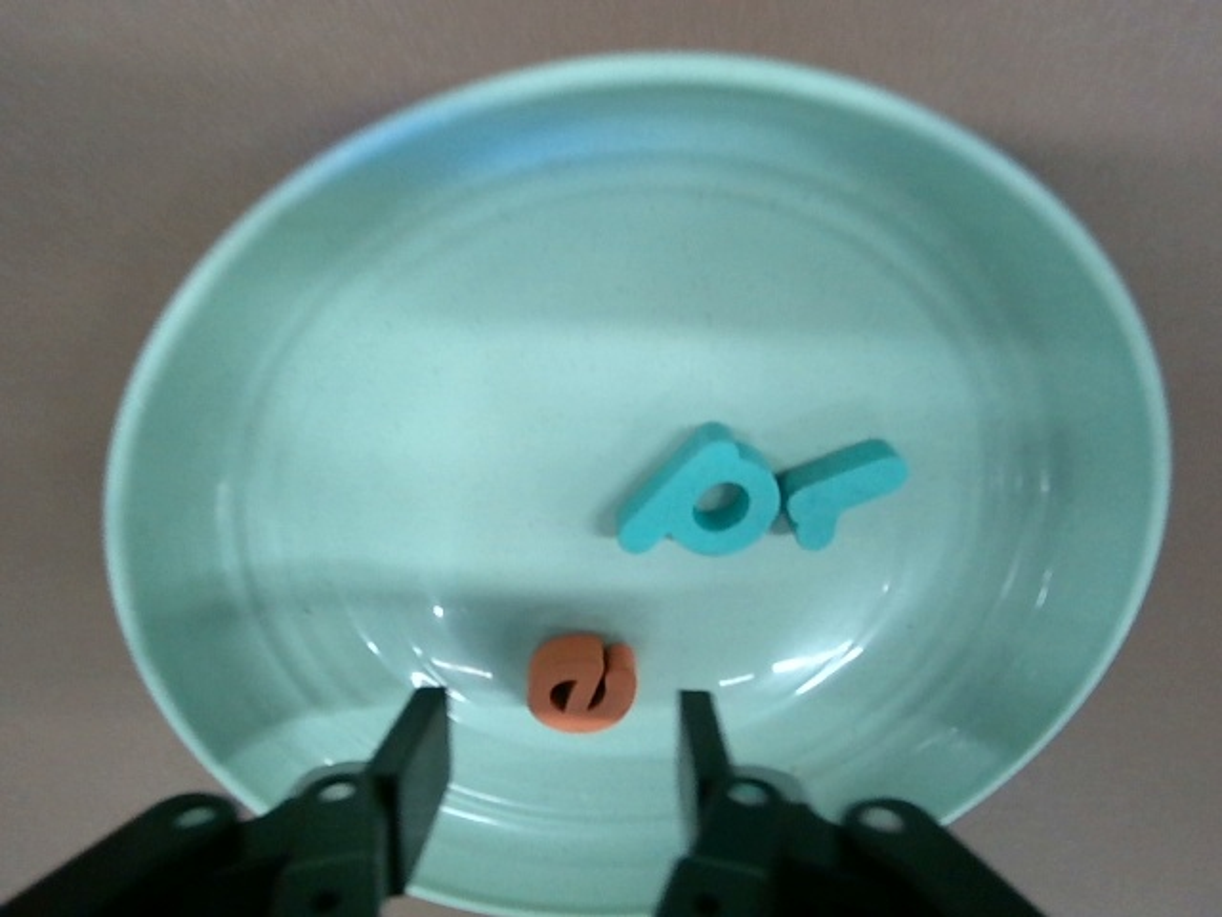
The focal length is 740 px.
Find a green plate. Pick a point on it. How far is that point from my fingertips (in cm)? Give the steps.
Where the fingertips would meet: pixel (567, 730), depth: about 16.4 cm
Green plate: pixel (251, 383), depth: about 13.0 cm
Ahead = object depth - fingertip depth = 13.0 - 16.4 = -3.4 cm
Right of the fingertips: about -5.4 cm
Down from the fingertips: about -7.4 cm
Straight-line distance = sqrt(ahead^2 + right^2 + down^2) = sqrt((-3.4)^2 + (-5.4)^2 + (-7.4)^2) = 9.8 cm
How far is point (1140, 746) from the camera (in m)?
0.207
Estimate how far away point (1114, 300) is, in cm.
11.6
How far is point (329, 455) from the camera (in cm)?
14.4
